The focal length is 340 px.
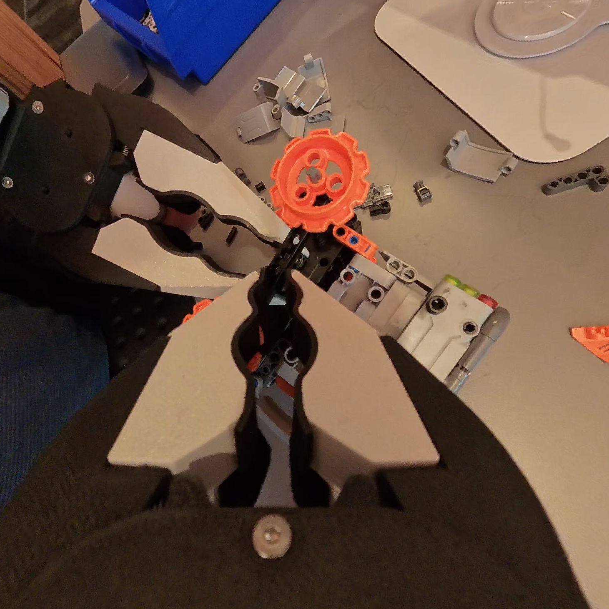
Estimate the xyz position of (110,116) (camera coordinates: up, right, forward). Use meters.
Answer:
(0.094, -0.098, 0.159)

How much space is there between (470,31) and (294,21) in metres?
0.18

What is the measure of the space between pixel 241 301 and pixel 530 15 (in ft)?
1.08

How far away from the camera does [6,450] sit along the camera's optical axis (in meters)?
0.17

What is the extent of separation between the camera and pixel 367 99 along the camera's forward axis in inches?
12.10

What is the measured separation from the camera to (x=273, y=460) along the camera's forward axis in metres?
0.25

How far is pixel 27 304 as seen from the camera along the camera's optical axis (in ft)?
0.77

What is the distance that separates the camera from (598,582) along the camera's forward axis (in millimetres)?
191

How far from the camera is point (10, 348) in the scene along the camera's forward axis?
19.9cm

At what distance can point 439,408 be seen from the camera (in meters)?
0.08

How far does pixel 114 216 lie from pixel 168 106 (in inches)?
11.18

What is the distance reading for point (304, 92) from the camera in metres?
0.32

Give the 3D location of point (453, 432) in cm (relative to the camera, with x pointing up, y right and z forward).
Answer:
(-2.6, 3.0, 7.2)

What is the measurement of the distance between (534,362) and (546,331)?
0.84 inches

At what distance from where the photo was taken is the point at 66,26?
231.5cm

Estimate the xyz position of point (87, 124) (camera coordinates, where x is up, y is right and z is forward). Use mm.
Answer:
(88, -107, 155)
